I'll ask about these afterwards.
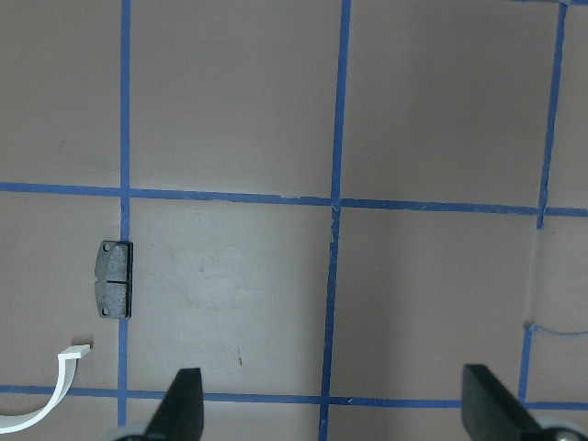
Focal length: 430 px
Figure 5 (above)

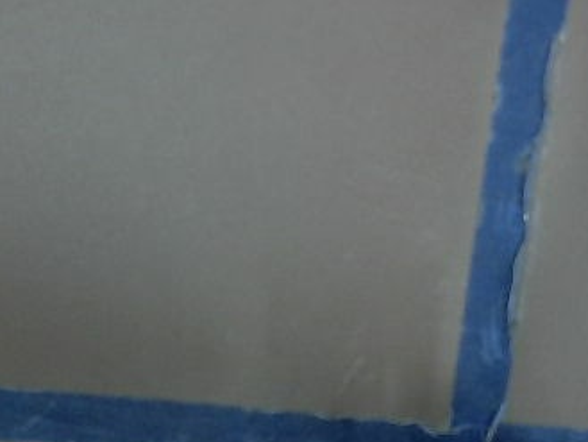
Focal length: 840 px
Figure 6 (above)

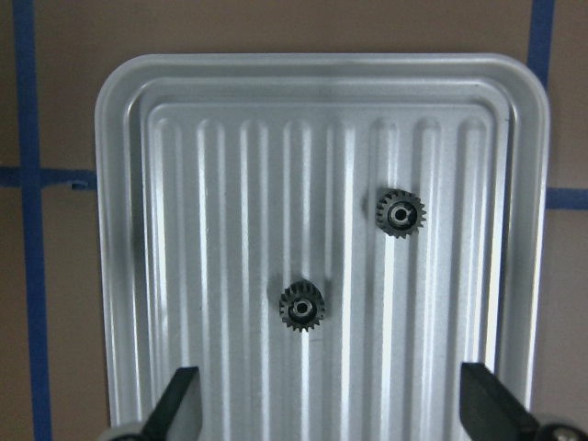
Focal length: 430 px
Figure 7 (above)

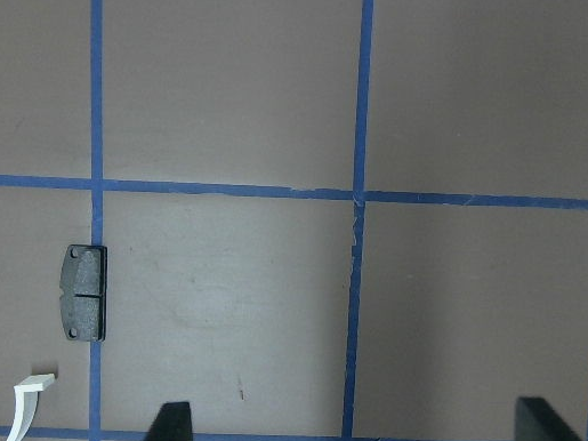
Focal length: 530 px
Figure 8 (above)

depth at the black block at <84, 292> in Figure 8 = 19.7 inches
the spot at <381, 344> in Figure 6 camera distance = 6.0 inches
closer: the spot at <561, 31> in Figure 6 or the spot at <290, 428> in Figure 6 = The spot at <561, 31> in Figure 6
